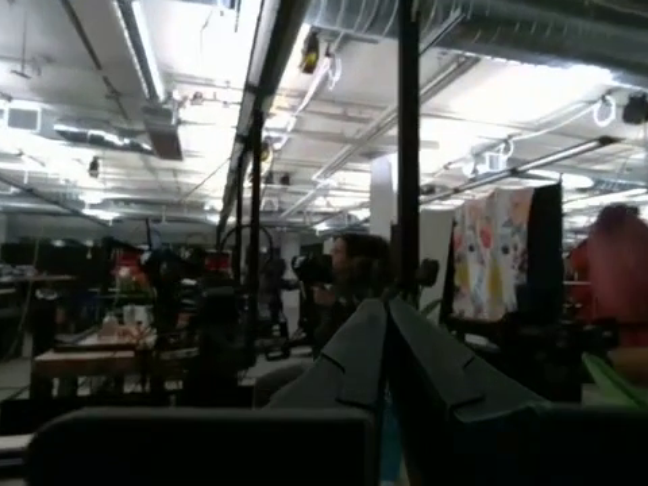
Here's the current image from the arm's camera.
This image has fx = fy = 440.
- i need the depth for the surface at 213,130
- around 496.3 centimeters
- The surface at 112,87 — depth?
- around 446.2 centimeters
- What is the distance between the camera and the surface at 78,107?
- around 482.7 centimeters
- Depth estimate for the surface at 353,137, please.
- around 516.8 centimeters
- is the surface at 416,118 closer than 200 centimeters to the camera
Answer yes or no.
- yes
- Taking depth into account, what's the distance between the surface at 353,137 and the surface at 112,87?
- around 256.6 centimeters
